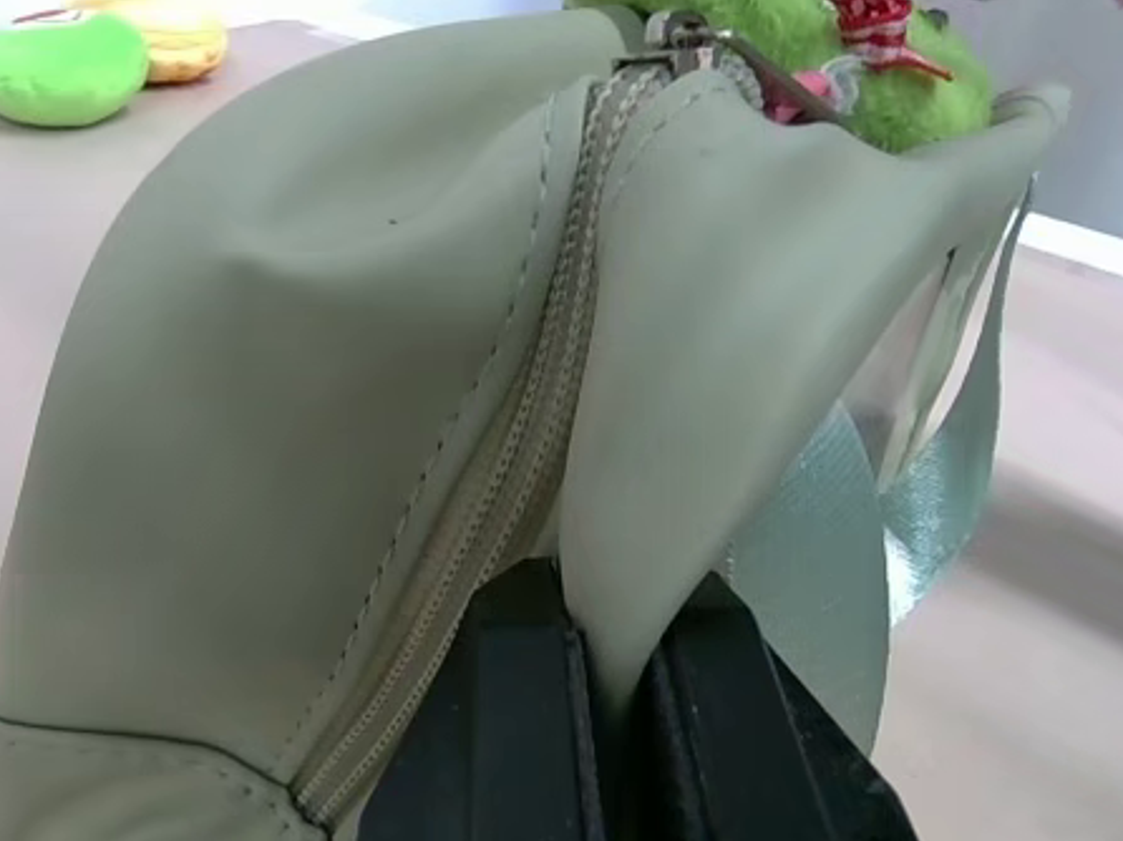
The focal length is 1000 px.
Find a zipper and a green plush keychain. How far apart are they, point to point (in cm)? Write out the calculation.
Zipper: at (494, 514), depth ~ 10.1 cm
Green plush keychain: at (64, 66), depth ~ 49.4 cm
Gap in the image plane ~ 32.1 cm
Depth gap = 49.4 - 10.1 = 39.3 cm
Straight-line distance = sqrt(gap in the image plane**2 + depth gap**2) = sqrt(32.1**2 + 39.3**2) = 50.7 cm
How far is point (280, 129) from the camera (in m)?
0.110
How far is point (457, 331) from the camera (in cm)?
9.8
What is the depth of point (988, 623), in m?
0.305
